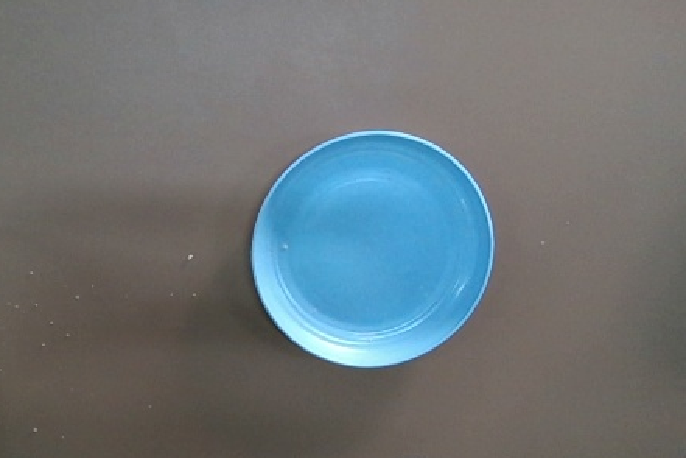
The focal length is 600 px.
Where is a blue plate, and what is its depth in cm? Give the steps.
Location: (372, 231)
Edge pixels: (287, 334), (458, 164)
Apparent size = sqrt((458 - 287)**2 + (334 - 164)**2) = 241 px
Actual size ~ 19.7 cm
Distance = focal length * actual size / apparent size = 600 * 19.7 / 241 = 49.0 cm
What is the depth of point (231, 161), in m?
0.50
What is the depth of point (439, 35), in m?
0.48
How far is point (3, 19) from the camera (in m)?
0.47
